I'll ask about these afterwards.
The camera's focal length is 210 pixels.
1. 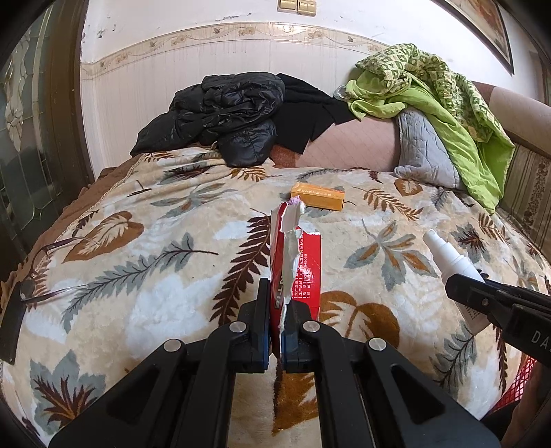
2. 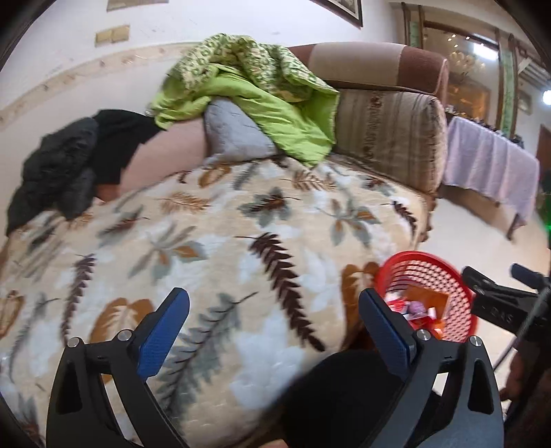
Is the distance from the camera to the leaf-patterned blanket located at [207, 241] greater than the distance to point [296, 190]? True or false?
False
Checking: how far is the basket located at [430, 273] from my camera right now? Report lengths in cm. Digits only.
32.3
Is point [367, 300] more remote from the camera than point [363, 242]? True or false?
False
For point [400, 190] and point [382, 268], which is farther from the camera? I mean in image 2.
point [400, 190]
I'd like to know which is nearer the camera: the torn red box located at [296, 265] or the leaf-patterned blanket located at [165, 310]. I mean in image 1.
torn red box
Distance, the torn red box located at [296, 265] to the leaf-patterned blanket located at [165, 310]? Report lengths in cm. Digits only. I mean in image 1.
17.2
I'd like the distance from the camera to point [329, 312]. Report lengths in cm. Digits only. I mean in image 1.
20.3
